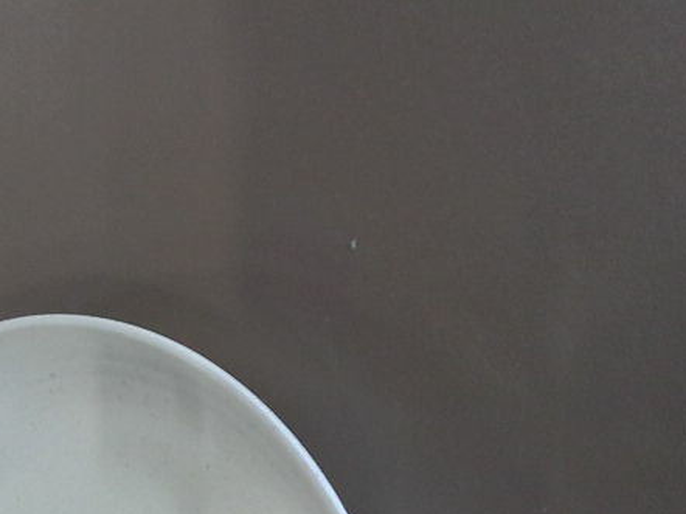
Q: Give an estimate of the distance between the spot at pixel (489,207) and the spot at pixel (261,224). Give it in centimeters.
A: approximately 6.4 cm
Q: Which one is farther, camera-wise: the spot at pixel (416,354) or the spot at pixel (39,39)?
A: the spot at pixel (39,39)
Q: how far apart the spot at pixel (2,448) and the spot at pixel (39,39)
Give it in centimeters.
A: approximately 13.4 cm
Q: Can you tell if the spot at pixel (489,207) is closer to the camera than the spot at pixel (2,448)?
A: yep
Q: What depth would a depth sensor at the camera report for the spot at pixel (261,224), in centimeters?
A: approximately 20.5 cm
Q: How far does the camera sit from the spot at pixel (236,379), in centimeters?
A: approximately 20.4 cm
